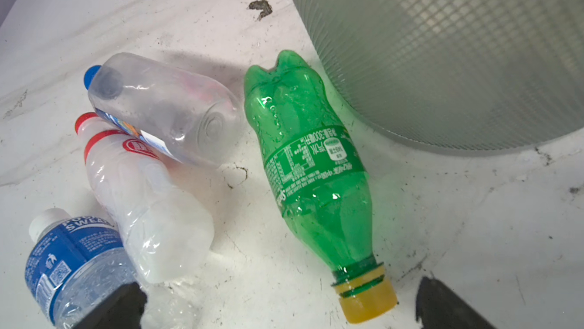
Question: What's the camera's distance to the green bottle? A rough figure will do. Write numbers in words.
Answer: Seventeen centimetres

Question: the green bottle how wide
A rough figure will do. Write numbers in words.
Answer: Five centimetres

